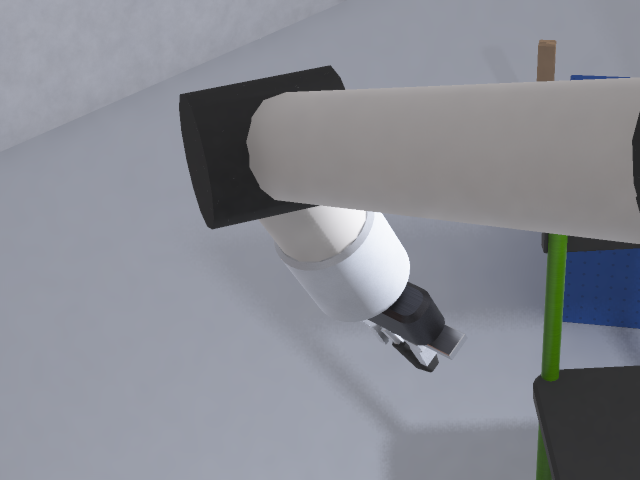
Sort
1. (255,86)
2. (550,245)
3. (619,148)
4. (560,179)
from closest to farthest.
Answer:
1. (619,148)
2. (560,179)
3. (255,86)
4. (550,245)

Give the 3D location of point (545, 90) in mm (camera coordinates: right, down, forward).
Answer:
(79, -52, 400)

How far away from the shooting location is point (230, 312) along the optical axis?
2814 millimetres

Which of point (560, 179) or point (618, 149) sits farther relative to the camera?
point (560, 179)

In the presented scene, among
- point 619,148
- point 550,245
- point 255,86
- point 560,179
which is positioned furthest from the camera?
point 550,245

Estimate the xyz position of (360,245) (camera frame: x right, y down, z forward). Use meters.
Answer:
(0.022, 0.003, 0.636)

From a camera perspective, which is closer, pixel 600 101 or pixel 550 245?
pixel 600 101

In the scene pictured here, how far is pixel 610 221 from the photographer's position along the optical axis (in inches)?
14.49

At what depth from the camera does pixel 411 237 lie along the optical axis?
3.045 m

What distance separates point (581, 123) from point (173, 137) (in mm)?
3305

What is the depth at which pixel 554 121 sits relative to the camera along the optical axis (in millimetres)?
382

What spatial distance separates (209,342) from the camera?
2.718 meters

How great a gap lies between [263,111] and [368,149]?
10.5 cm

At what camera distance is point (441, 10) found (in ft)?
14.301

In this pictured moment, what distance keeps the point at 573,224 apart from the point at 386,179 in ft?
0.327

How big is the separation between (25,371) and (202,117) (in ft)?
7.310

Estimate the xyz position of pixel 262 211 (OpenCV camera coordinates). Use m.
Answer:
(-0.029, -0.015, 0.586)

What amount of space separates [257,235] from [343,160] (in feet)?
8.591

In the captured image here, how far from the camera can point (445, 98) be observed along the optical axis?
1.458 feet

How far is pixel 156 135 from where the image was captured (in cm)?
363.8

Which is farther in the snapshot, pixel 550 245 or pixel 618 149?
pixel 550 245

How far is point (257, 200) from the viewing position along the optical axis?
0.576 metres

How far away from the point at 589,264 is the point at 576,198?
2.278 metres
